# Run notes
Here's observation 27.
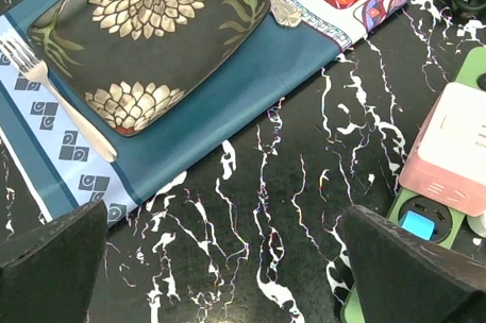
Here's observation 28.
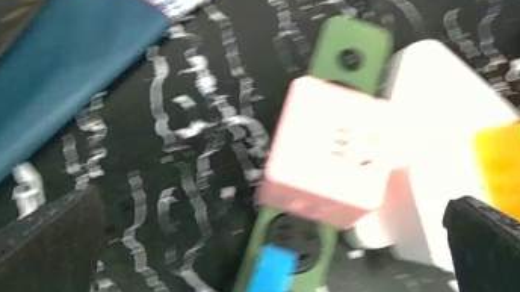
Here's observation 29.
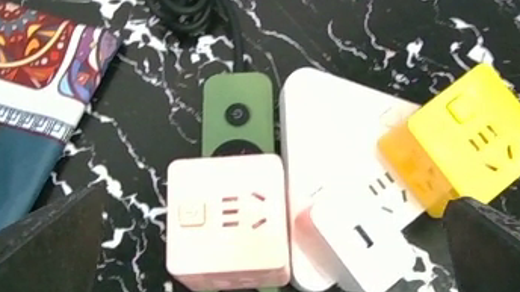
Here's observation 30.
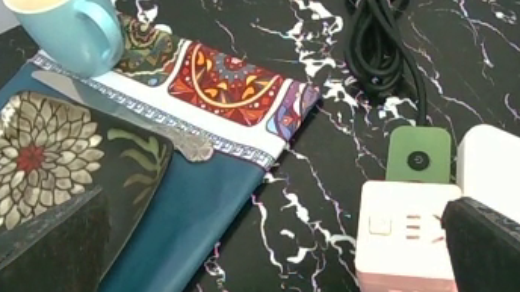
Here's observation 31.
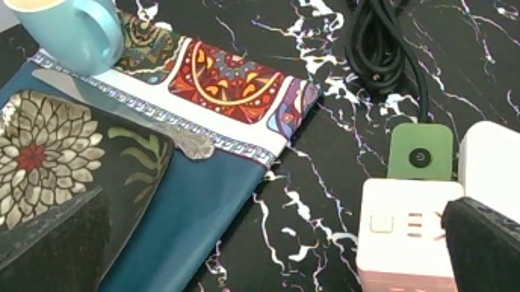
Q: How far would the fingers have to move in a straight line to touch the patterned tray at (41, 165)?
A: 42.6 cm.
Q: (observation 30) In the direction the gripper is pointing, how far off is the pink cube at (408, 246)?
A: 8.7 cm.
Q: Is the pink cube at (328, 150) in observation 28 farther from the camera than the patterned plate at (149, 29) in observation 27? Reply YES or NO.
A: NO.
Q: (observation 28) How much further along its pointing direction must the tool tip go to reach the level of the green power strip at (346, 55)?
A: 20.8 cm.
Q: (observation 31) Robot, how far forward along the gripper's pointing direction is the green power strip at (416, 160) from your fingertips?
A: 18.1 cm.
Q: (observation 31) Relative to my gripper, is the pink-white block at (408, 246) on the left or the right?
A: Right.
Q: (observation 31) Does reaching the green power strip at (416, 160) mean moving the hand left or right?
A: Right.
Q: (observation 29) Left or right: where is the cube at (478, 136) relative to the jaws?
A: Right.
